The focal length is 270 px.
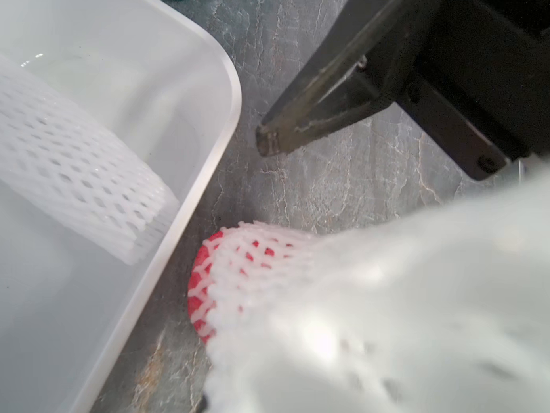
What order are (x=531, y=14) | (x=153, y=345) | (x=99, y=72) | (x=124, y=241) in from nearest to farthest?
1. (x=531, y=14)
2. (x=124, y=241)
3. (x=153, y=345)
4. (x=99, y=72)

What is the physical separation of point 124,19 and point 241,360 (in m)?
0.19

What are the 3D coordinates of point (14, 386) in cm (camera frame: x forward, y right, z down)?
(13.4, -13.6, 8.7)

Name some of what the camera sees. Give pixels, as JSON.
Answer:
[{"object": "apple", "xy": [203, 278]}, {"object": "stretched foam net", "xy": [417, 320]}]

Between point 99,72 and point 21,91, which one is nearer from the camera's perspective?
point 21,91

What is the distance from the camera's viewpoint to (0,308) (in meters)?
0.14

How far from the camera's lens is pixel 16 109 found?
133 millimetres

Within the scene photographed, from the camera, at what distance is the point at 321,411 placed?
69 millimetres

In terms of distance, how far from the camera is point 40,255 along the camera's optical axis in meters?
0.15

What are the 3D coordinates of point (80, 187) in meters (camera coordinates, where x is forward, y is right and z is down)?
(0.126, -0.094, -0.009)

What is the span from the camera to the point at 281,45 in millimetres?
265

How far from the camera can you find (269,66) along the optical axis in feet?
0.83

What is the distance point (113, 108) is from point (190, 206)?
122 mm

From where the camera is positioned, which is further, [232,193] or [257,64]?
[257,64]

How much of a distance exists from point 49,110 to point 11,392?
0.14m

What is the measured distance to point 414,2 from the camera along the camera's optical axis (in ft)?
0.26

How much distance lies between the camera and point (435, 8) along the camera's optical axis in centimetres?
8.3

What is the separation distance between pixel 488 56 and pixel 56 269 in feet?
0.72
